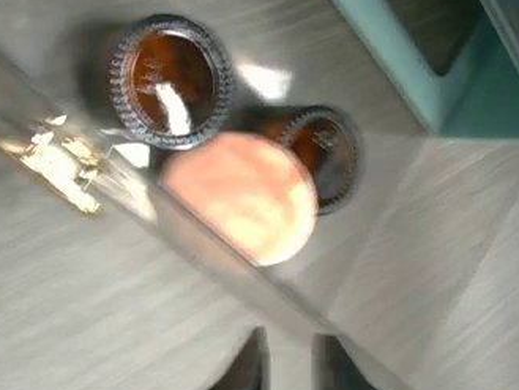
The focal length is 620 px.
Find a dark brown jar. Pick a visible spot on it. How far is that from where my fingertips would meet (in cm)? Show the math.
Where the fingertips would meet: at (295, 340), depth ~ 14.9 cm
Dark brown jar: at (172, 78), depth ~ 21.7 cm
Ahead = object depth - fingertip depth = 21.7 - 14.9 = 6.8 cm
Right of the fingertips ~ -4.5 cm
Down from the fingertips ~ -8.4 cm
Distance = sqrt(ahead**2 + right**2 + down**2) = sqrt(6.8**2 + (-4.5)**2 + (-8.4)**2) = 11.7 cm
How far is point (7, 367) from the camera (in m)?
0.225
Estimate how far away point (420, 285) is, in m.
0.365
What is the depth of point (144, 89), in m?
0.213
